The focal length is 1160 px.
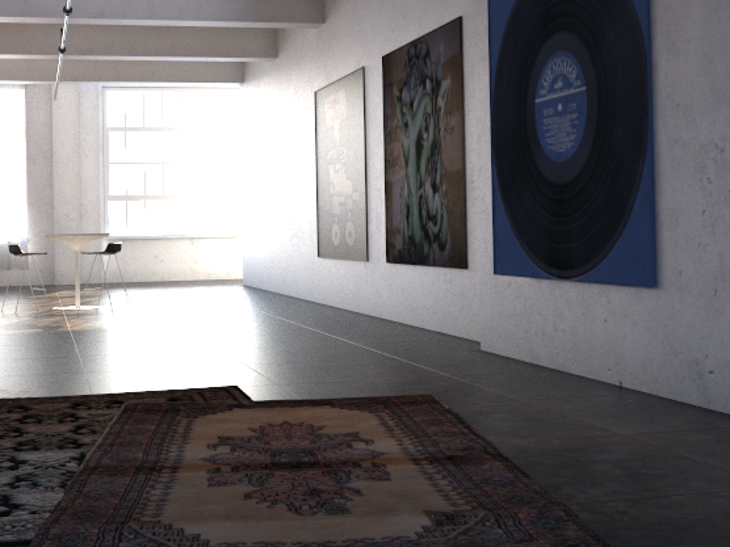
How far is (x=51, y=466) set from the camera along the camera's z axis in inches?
180

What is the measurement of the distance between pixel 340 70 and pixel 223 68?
6.54 metres

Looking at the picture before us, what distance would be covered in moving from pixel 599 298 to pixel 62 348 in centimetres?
464

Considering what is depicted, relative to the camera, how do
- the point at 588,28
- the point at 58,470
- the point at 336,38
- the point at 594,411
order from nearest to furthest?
the point at 58,470
the point at 594,411
the point at 588,28
the point at 336,38

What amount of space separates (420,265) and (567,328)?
11.5 ft

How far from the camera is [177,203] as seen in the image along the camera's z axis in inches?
883

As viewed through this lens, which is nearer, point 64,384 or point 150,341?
point 64,384

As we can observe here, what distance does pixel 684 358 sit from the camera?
6142 millimetres

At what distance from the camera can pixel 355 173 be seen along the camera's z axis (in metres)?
13.0

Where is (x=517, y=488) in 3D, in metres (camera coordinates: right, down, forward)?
(0.52, 0.74, 4.07)

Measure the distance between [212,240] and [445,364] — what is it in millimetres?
14970

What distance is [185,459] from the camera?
4638mm

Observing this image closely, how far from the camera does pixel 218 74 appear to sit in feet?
64.1

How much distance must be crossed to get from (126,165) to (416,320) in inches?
489

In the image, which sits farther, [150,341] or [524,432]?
[150,341]

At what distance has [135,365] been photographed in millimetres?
8214

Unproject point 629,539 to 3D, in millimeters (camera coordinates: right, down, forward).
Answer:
(780, 785, 3528)

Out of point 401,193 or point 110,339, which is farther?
point 401,193

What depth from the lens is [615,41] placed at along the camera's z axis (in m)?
6.68

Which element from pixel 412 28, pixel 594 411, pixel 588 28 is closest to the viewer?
pixel 594 411

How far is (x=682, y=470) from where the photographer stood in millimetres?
4497

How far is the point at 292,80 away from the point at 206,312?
4146 millimetres

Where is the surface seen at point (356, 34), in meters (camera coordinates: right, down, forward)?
(-0.10, -2.65, 12.77)
